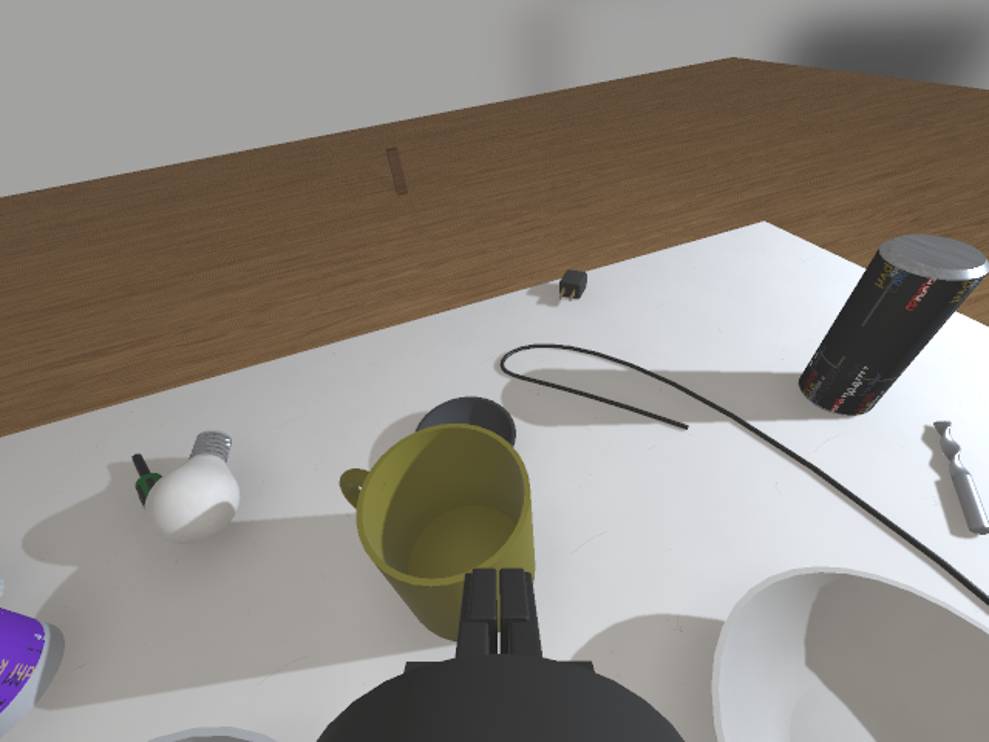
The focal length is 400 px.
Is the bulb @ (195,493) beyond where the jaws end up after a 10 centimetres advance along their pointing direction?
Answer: Yes
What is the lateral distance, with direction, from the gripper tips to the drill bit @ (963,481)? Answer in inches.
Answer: 12.4 inches right
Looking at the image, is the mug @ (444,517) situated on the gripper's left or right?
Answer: Left
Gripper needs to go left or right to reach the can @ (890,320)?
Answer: Right
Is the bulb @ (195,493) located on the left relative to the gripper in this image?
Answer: Yes
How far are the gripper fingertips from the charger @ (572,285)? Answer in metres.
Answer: 0.389 metres
